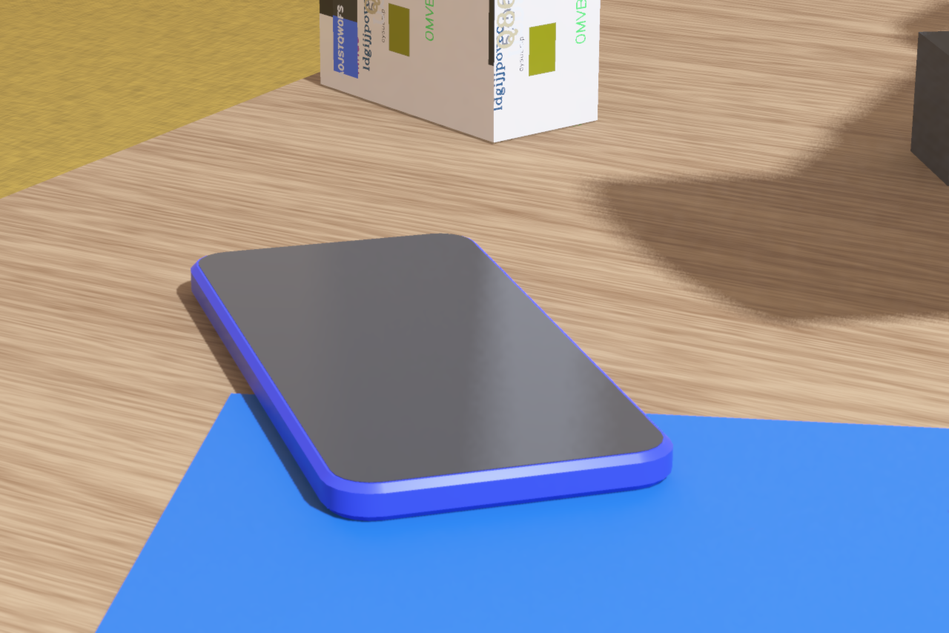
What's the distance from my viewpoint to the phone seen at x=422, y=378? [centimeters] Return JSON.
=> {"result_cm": 55.4}
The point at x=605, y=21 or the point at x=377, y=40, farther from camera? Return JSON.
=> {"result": "point at x=605, y=21"}
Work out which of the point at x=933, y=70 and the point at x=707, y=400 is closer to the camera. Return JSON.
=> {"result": "point at x=707, y=400"}
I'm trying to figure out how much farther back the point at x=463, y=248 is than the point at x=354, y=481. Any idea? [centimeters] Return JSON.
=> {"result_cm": 13.9}
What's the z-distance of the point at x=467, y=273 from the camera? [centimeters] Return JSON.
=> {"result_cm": 62.1}
